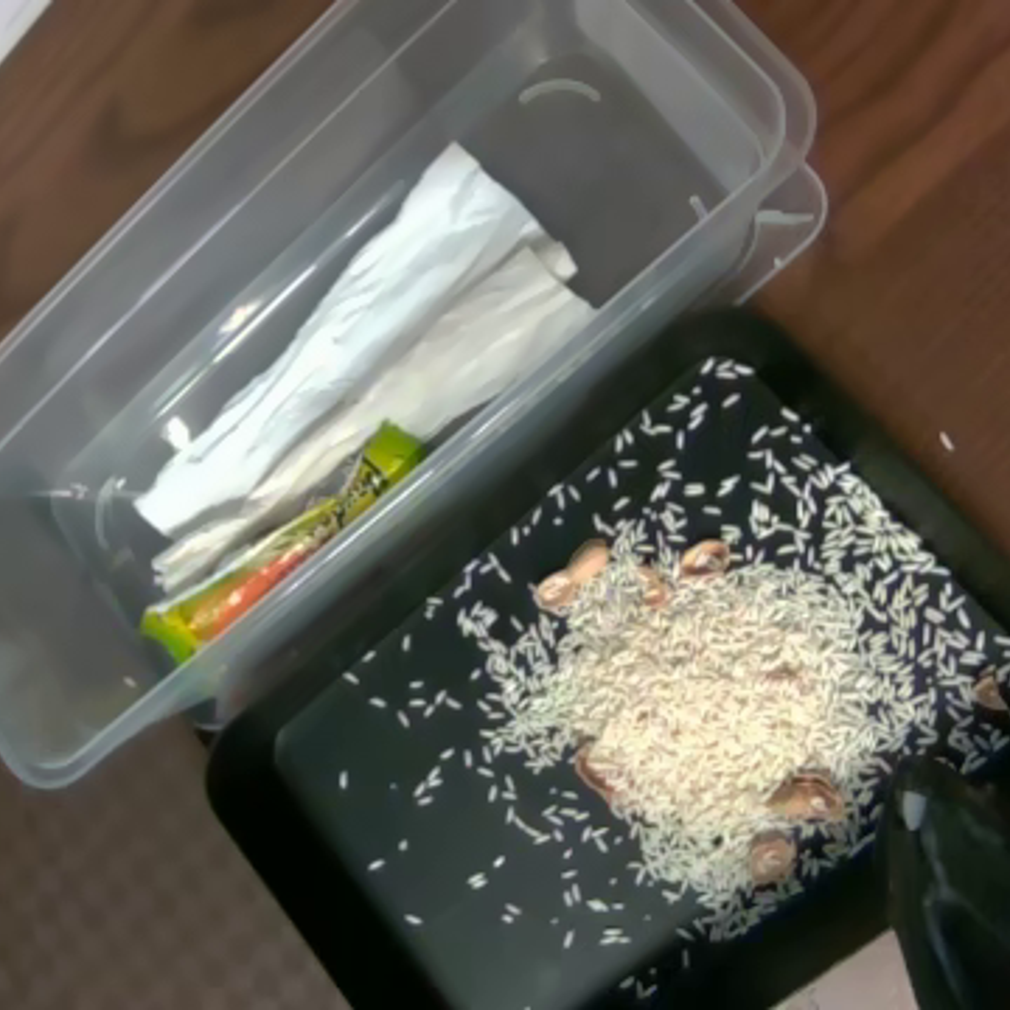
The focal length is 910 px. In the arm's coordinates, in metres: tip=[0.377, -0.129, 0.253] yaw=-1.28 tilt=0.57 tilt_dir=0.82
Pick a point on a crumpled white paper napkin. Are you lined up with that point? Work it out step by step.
Crumpled white paper napkin: at (374, 335)
Where the gripper would land: (635, 634)
Gap right in the image ≈ -0.097 m
Gap up in the image ≈ 0.116 m
Image right, in the arm's axes = (cos(yaw), sin(yaw)) = (cos(-1.28), sin(-1.28)) = (0.287, -0.958)
Image up, in the arm's axes = (-sin(yaw), cos(yaw)) = (0.958, 0.287)
Move = gap right × image right + gap up × image up = -0.097 × (0.287, -0.958) + 0.116 × (0.958, 0.287) = (0.083, 0.126) m
Goal = tip + move = (0.377, -0.129) + (0.083, 0.126) = (0.460, -0.003) m
Distance to move = √(0.083² + 0.126²) = 0.151 m
Lined up (within 0.02 m)? 0.151 ≥ 0.02, so no
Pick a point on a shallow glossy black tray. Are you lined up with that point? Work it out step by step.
Shallow glossy black tray: at (374, 840)
Where the gripper would land: (635, 634)
Gap right in the image ≈ -0.104 m
Gap up in the image ≈ -0.086 m
Image right, in the arm's axes = (cos(yaw), sin(yaw)) = (cos(-1.28), sin(-1.28)) = (0.287, -0.958)
Image up, in the arm's axes = (-sin(yaw), cos(yaw)) = (0.958, 0.287)
Move = gap right × image right + gap up × image up = -0.104 × (0.287, -0.958) + (-0.086) × (0.958, 0.287) = (-0.112, 0.075) m
Goal = tip + move = (0.377, -0.129) + (-0.112, 0.075) = (0.265, -0.054) m
Distance to move = √((-0.112)² + 0.075²) = 0.135 m
Lined up (within 0.02 m)? 0.135 ≥ 0.02, so no
